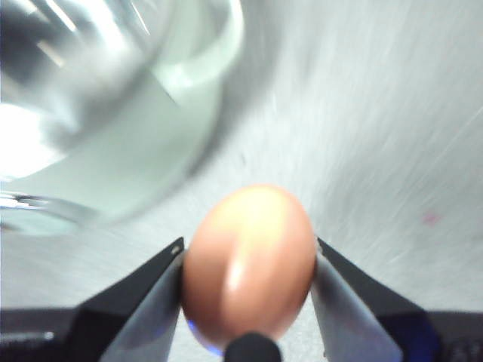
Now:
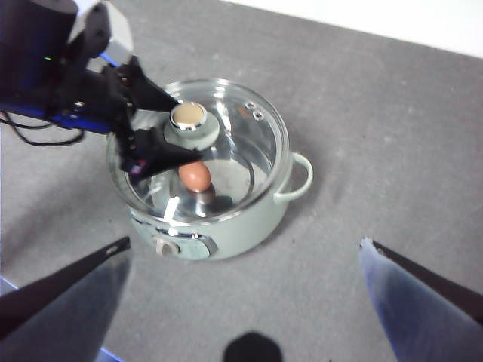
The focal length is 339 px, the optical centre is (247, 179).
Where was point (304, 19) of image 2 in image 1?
out of view
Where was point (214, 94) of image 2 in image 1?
out of view
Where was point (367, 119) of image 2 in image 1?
out of view
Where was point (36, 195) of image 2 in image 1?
out of view
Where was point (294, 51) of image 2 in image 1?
out of view
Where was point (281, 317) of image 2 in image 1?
hidden
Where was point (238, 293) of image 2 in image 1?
hidden
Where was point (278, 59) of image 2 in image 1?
out of view
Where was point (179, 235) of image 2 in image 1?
out of view
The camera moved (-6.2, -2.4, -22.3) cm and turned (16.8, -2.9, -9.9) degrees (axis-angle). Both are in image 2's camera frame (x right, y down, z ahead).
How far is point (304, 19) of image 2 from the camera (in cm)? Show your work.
In image 1: out of view, so can't triangulate
Depth ≈ 81.1 cm
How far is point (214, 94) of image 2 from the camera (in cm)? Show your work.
In image 1: out of view, so can't triangulate
Depth ≈ 49.4 cm
